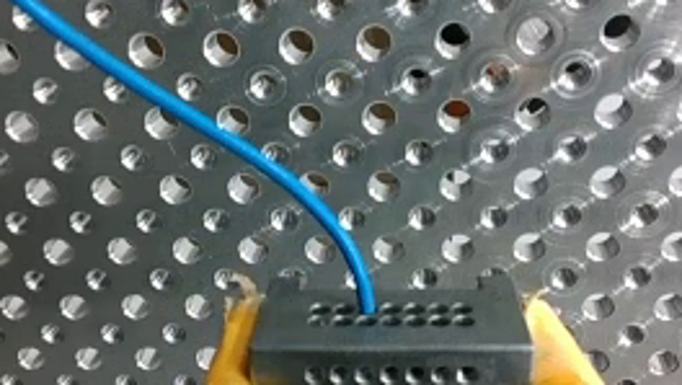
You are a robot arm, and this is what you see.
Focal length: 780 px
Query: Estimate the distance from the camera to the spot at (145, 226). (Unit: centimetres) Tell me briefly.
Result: 23.4 cm.
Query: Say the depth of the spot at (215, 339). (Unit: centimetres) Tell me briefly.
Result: 24.7 cm, roughly.
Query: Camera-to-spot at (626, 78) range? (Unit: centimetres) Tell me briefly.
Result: Maybe 19.4 cm.
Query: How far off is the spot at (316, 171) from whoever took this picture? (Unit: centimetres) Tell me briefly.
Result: 21.6 cm or so.
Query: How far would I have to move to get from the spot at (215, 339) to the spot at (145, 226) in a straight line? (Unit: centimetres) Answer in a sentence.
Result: I'd say 4.3 cm.
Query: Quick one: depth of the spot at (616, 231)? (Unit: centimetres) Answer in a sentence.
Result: The depth is 21.2 cm.
